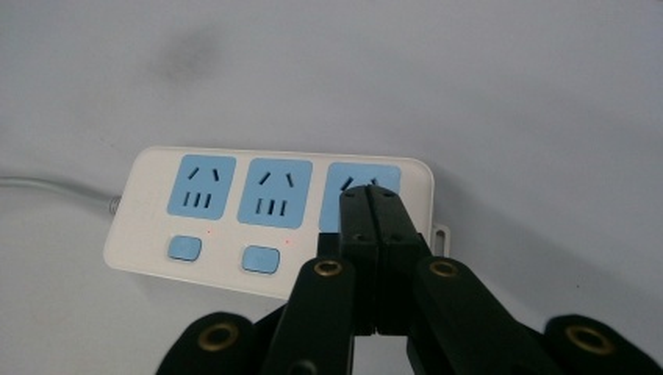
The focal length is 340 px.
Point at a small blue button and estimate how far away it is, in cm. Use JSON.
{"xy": [261, 258], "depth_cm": 15.6}
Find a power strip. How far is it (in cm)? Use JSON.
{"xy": [224, 214], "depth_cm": 16.8}
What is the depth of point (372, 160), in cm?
15.9
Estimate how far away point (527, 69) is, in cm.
18.3
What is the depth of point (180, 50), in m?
0.26
